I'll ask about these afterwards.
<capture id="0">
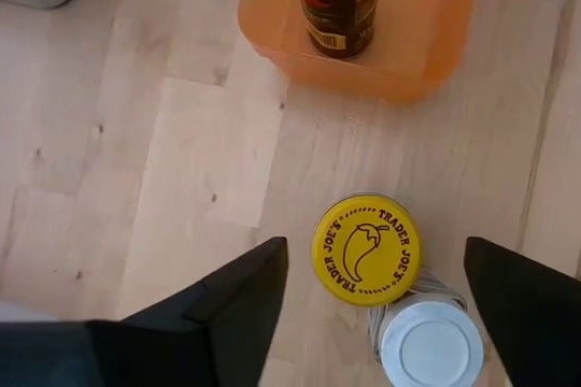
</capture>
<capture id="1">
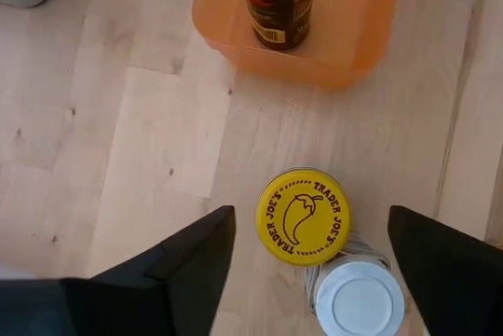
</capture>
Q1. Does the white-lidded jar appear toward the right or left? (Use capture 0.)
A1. Right.

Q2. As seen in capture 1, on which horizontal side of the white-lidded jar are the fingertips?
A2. Left.

